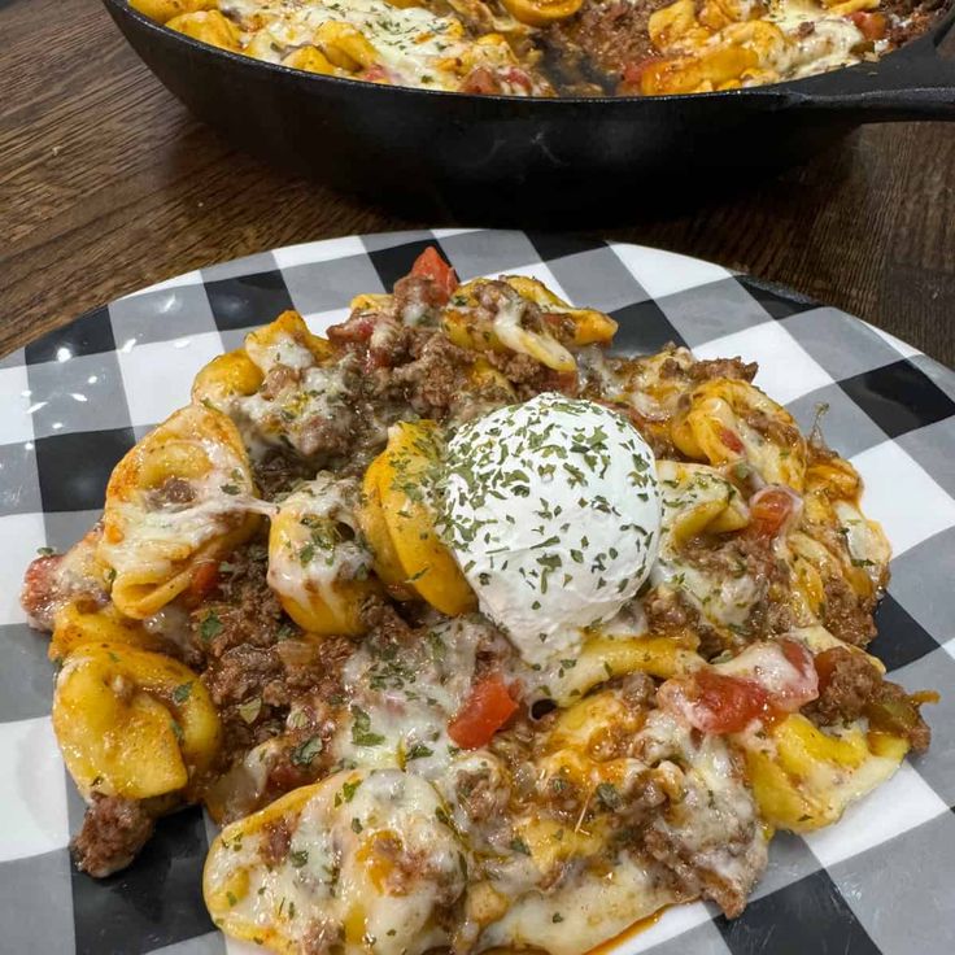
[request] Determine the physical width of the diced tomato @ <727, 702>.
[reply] The diced tomato @ <727, 702>: about 1.3 centimetres.
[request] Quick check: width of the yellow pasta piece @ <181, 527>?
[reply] Just about 2.9 centimetres.
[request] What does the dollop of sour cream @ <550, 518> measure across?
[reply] 4.1 centimetres wide.
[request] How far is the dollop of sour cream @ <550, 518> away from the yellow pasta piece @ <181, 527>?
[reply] It comes to 7.3 centimetres.
